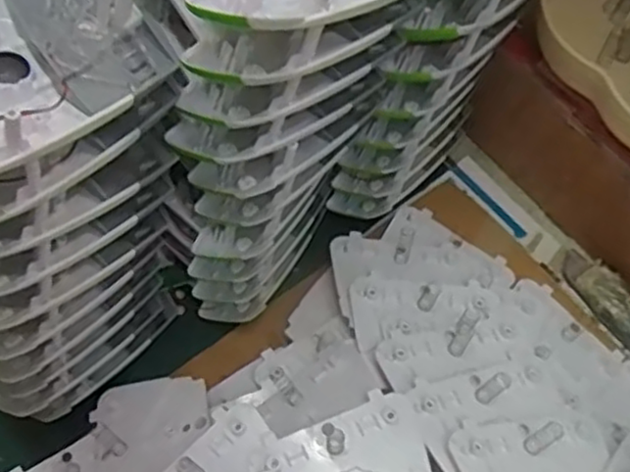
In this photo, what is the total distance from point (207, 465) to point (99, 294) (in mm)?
99

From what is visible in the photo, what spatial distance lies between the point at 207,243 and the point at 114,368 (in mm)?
103

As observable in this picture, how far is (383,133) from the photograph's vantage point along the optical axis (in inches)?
16.11

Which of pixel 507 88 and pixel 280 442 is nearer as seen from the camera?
pixel 280 442

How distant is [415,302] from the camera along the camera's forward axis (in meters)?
0.405

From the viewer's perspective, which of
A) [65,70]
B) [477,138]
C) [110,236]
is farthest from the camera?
[477,138]

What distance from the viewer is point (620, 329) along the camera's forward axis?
441 millimetres

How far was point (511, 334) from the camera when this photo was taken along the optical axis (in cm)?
39.0

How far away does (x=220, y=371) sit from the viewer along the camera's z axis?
0.417 metres

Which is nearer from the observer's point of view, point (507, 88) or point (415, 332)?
point (415, 332)

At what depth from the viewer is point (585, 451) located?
1.143 feet

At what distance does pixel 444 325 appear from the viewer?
0.394 meters

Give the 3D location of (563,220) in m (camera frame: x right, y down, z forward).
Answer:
(0.163, -0.008, 0.479)

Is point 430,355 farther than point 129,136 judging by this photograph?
Yes

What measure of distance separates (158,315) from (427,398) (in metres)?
0.168

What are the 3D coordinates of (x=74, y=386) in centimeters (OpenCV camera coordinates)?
(-13.6, 8.5, 38.9)

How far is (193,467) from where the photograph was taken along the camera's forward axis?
33.6 cm

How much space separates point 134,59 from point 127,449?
20.9 centimetres

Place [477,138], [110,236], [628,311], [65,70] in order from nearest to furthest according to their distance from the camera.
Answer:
[65,70]
[110,236]
[628,311]
[477,138]

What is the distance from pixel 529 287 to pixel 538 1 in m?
0.164

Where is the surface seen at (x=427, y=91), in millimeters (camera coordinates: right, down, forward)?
(59, -76, 392)

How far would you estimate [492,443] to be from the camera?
340mm

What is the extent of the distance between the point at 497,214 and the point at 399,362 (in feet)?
0.527
